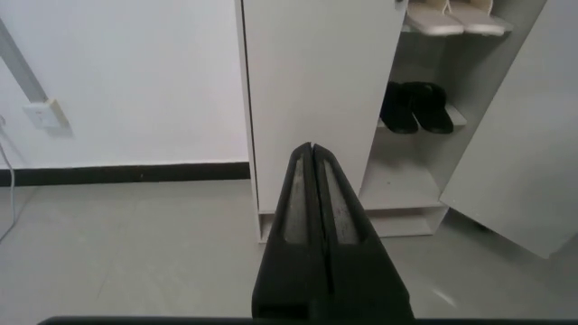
distance camera the spot at 135,177
In cm, please.

around 107.5 cm

Along the viewing direction, how far away is the spot at 509,108 in cm?

around 63.3 cm

For my depth test, please say which of the spot at 102,63 and the spot at 380,19 is the farther object.

the spot at 102,63

Looking at this photo, is the spot at 107,180 farther from the camera than the spot at 392,59? Yes or no?

yes

Tell me how far into the scene the spot at 111,171 sits, measured from the camera. In cm, please.

around 105.2 cm

Let me check the distance from the spot at 509,108 to the spot at 380,19. In cm, please.

around 36.9 cm

